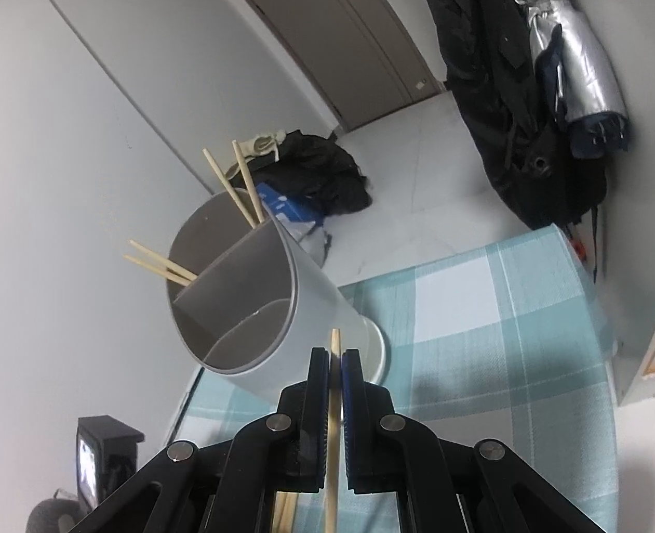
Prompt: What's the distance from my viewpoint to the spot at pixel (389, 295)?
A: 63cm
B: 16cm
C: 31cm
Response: C

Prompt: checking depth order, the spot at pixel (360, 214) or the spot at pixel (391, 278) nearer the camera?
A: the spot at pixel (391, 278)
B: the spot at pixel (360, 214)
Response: A

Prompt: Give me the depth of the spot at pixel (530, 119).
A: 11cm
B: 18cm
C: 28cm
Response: C

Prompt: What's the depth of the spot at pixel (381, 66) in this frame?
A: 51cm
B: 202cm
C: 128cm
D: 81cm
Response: B

